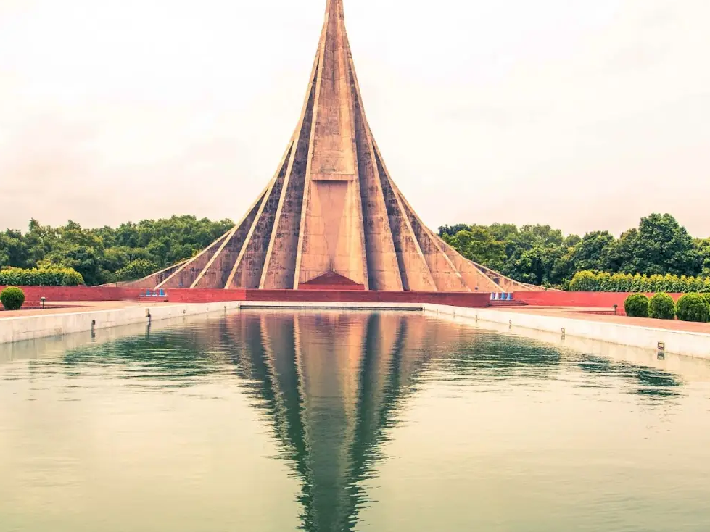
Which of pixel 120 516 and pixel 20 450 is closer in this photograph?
pixel 120 516

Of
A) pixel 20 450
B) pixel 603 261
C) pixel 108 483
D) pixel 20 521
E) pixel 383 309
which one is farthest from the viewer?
pixel 603 261

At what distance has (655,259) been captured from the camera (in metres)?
60.3

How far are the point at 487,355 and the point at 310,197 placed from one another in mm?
40372

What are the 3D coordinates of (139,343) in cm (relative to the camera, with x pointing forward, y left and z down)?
(1802, 436, 158)

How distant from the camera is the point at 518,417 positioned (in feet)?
28.5

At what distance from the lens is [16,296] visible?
2728 centimetres

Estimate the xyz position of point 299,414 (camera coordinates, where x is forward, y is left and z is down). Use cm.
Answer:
(870, 54, 145)

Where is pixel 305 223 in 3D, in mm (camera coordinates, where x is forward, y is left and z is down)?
(54171, 2988, -2563)

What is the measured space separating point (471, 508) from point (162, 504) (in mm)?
1831

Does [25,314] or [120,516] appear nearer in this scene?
[120,516]

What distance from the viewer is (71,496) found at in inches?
214

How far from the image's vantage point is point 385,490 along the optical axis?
18.5ft

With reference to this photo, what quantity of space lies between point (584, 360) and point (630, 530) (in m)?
10.4

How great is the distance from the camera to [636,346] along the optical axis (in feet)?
58.8

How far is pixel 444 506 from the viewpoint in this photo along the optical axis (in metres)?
5.26

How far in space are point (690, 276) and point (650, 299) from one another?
3423 centimetres

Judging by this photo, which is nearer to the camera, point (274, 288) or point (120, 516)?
point (120, 516)

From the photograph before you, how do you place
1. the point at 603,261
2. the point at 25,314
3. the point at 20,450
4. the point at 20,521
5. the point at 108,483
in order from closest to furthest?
1. the point at 20,521
2. the point at 108,483
3. the point at 20,450
4. the point at 25,314
5. the point at 603,261

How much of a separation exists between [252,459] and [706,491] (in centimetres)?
312

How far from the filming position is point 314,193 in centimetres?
5629

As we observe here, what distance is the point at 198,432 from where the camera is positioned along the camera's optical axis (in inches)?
303

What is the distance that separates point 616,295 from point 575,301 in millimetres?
2946
